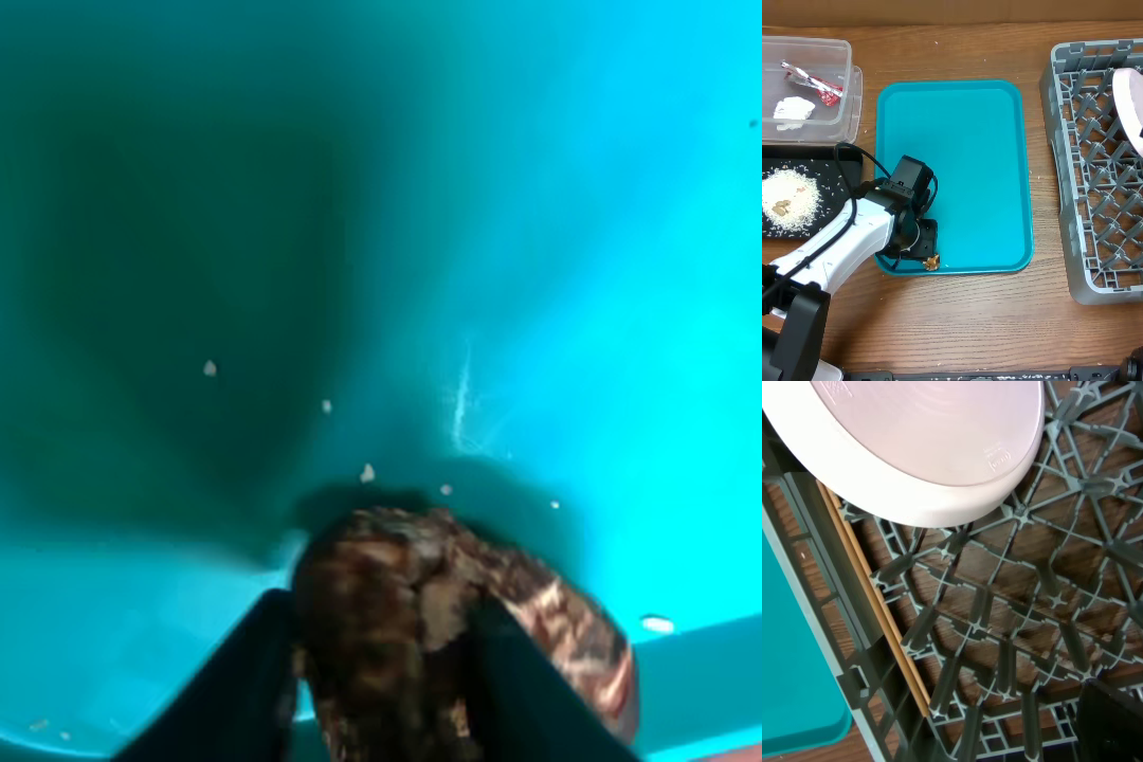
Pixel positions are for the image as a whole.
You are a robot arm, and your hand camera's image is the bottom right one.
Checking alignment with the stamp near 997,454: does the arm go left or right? Right, that's it.
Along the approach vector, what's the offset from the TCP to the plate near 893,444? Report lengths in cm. About 10.0 cm along the axis.
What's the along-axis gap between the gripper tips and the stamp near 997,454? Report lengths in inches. 5.1 in forward.
